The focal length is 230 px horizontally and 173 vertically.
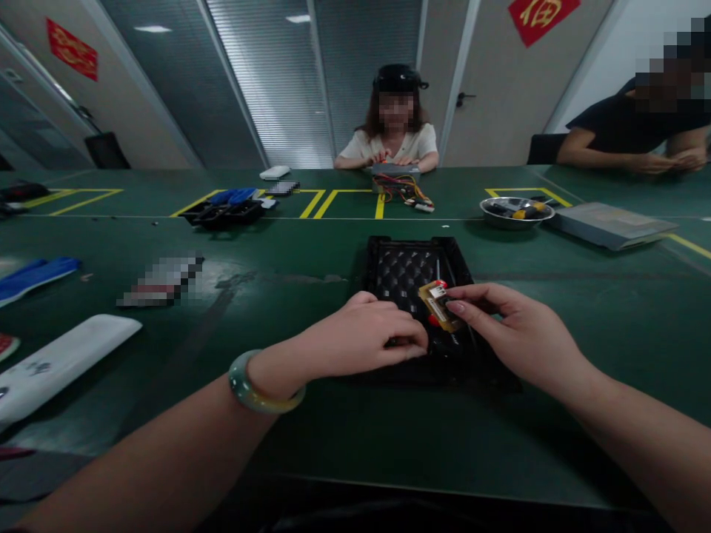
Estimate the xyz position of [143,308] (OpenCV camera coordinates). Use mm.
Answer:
(-368, 99, 418)

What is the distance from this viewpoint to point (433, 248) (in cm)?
47.7

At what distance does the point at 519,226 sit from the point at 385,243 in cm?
36.0

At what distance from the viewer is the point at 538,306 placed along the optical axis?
18.3cm

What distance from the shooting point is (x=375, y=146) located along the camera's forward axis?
116.7 cm

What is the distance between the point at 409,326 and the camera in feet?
0.74

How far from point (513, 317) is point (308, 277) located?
1.096 feet

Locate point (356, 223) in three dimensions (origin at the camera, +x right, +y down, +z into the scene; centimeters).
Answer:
(0.4, -15.2, 62.3)

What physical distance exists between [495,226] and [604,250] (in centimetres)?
22.5

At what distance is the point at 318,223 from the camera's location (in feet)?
2.10

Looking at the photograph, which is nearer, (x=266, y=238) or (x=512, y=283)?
(x=512, y=283)

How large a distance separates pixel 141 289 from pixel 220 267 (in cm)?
13.8

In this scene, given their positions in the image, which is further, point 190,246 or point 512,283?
point 190,246

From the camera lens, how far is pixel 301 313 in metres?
0.36

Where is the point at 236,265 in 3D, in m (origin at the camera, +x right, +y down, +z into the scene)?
(-0.248, -0.002, 0.494)

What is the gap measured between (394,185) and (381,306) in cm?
62.0

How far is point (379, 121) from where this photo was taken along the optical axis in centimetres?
103.6

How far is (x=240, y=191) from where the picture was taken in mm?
708

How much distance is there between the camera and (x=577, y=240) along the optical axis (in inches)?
19.85

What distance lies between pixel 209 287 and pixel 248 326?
0.16 metres
